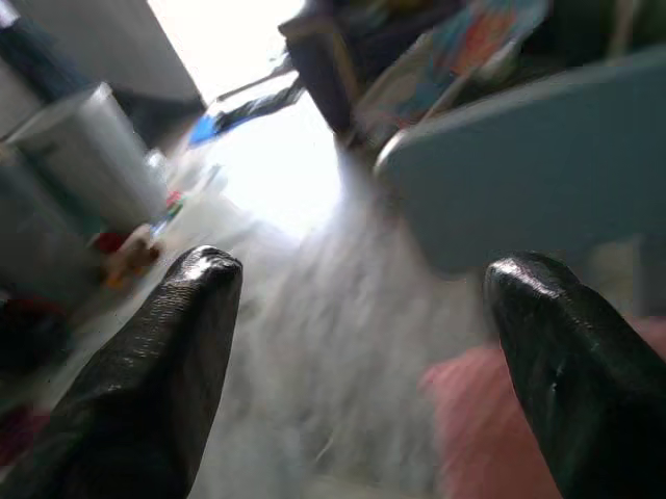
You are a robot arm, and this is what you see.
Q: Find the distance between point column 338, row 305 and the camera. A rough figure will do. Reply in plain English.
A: In this image, the depth of point column 338, row 305 is roughly 1159 millimeters.
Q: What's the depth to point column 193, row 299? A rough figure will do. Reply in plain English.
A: Point column 193, row 299 has a depth from the camera of 75 millimeters.
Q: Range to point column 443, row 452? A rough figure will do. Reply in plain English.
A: The depth of point column 443, row 452 is 488 millimeters.
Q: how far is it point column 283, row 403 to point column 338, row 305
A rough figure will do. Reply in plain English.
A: The distance from point column 283, row 403 to point column 338, row 305 is 294 millimeters.
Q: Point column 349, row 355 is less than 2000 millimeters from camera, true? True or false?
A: True
